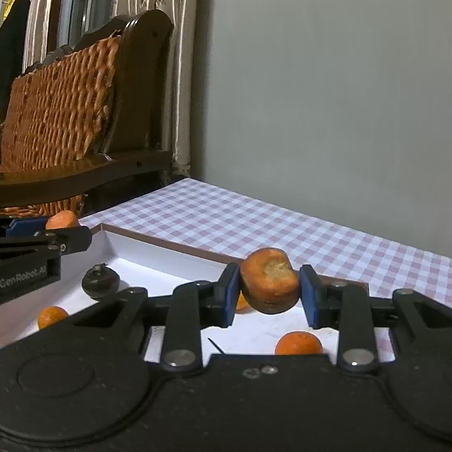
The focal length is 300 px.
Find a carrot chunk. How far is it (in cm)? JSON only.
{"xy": [269, 279], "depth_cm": 13.4}
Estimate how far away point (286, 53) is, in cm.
54.1
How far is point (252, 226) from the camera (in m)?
0.495
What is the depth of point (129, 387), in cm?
4.3
